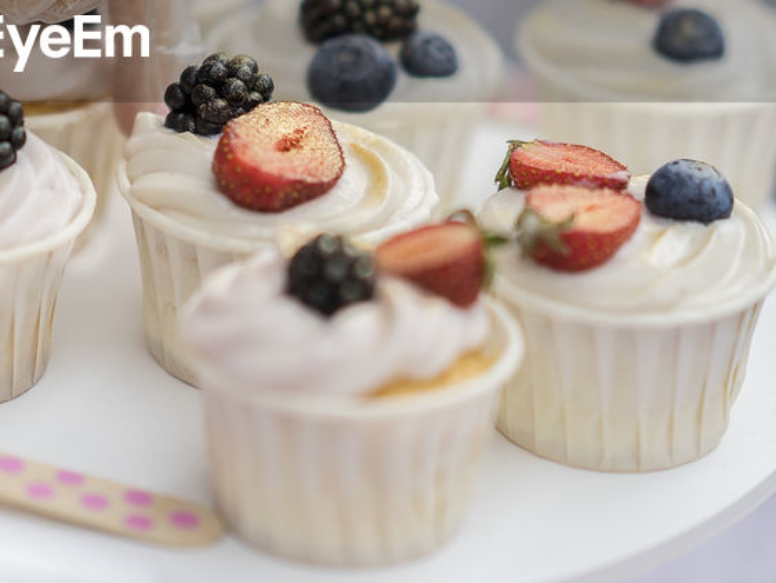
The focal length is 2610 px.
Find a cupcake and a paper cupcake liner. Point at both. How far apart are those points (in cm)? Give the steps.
Cupcake: at (350, 391), depth: about 54.7 cm
Paper cupcake liner: at (351, 462), depth: about 54.7 cm
Difference across the image: about 1.5 cm
Depth difference = 54.7 - 54.7 = 0.0 cm
Total distance = sqrt(difference across the image^2 + depth difference^2) = sqrt(1.5^2 + 0.0^2) = 1.5 cm
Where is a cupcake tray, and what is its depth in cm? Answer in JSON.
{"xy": [165, 453], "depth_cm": 59.0}
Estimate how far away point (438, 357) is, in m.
0.553
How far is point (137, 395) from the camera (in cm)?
61.3
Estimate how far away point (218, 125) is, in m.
0.625
